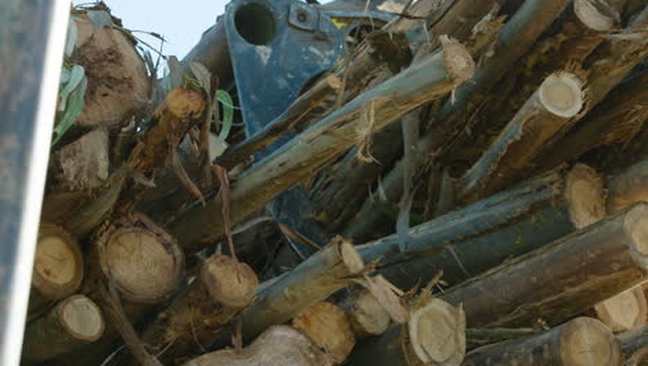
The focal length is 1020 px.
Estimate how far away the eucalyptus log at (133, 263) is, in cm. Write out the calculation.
Edges: (94, 262), (184, 262)
Actual size ≈ 27.7 cm
Apparent size = 184 - 94 = 90 px
Distance = focal length × actual size / apparent size = 1020 × 27.7 / 90 = 313.9 cm
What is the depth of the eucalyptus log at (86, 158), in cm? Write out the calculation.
Edges: (90, 131), (90, 190)
Actual size ≈ 17.0 cm
Apparent size = 190 - 131 = 59 px
Distance = focal length × actual size / apparent size = 1020 × 17.0 / 59 = 293.9 cm
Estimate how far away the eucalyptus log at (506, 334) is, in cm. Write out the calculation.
Edges: (467, 347), (539, 331)
Actual size ≈ 24.4 cm
Apparent size = √((539 - 467)² + (347 - 331)²) = 74 px
Distance = focal length × actual size / apparent size = 1020 × 24.4 / 74 = 336.3 cm
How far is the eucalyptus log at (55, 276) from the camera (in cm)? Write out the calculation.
Edges: (42, 223), (30, 319)
Actual size ≈ 28.8 cm
Apparent size = √((42 - 30)² + (319 - 223)²) = 97 px
Distance = focal length × actual size / apparent size = 1020 × 28.8 / 97 = 302.8 cm
